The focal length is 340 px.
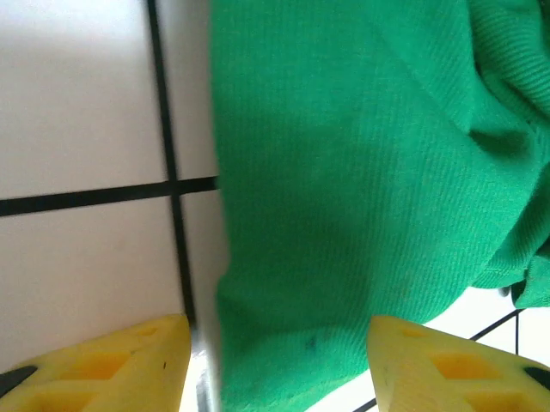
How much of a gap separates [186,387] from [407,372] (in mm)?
64

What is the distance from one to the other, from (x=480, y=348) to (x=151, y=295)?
8.0cm

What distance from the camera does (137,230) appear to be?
89 mm

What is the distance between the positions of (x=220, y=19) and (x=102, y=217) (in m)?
0.055

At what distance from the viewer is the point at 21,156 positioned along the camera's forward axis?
0.075m

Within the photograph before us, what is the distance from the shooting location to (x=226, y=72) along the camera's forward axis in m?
0.082

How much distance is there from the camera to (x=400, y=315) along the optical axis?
10.7cm

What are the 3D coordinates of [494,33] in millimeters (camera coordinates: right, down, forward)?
(88, -70, 135)

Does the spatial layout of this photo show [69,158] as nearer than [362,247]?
Yes

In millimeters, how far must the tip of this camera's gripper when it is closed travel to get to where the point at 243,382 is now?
20

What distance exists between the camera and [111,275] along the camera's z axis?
86 millimetres

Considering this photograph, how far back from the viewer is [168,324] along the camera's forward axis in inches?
3.28

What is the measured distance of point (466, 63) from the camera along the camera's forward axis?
0.364 feet

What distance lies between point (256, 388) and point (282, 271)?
3.5 cm

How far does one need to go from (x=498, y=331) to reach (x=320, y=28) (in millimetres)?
203

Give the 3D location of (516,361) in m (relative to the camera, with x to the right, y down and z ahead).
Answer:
(0.048, 0.031, 0.067)

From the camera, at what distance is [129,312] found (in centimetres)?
8.9

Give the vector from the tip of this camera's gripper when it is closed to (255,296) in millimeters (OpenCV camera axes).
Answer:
(-7, -8, 7)

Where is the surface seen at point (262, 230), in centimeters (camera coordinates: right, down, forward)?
(-0.3, 0.6, 9.7)

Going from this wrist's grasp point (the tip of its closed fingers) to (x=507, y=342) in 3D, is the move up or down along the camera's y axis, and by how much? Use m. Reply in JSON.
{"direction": "down", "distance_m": 0.048}

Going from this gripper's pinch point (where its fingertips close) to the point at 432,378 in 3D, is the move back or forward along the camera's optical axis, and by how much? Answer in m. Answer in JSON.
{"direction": "back", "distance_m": 0.033}

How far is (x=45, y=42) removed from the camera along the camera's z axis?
0.249 ft

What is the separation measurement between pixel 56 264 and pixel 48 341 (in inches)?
0.73

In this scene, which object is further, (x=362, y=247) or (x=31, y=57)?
(x=362, y=247)
